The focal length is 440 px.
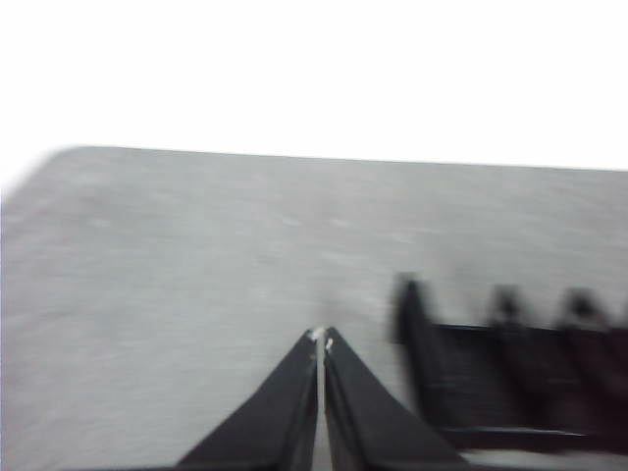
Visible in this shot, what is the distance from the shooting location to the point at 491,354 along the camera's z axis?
412mm

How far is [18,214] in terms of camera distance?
55.6 centimetres

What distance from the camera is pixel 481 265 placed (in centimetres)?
53.6

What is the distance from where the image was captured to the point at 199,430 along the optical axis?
342 millimetres

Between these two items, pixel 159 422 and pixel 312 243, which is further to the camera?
pixel 312 243

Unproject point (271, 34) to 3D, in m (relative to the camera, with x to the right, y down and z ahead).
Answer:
(-0.072, -0.291, 0.646)

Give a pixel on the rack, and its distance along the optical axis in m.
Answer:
[510,373], 0.396 m

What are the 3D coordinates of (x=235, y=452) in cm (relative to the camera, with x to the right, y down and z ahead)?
(-1.3, 3.4, 7.0)

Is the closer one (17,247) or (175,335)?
(175,335)

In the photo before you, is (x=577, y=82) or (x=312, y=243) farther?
(x=577, y=82)

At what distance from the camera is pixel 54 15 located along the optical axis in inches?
24.41

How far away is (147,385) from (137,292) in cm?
11.8

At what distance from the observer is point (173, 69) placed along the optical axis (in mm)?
668

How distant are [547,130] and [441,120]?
0.595 feet

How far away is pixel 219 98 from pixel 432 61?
1.084 feet

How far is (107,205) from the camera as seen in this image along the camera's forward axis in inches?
23.08

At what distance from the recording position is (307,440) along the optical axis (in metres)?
0.099

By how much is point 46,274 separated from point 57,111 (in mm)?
346
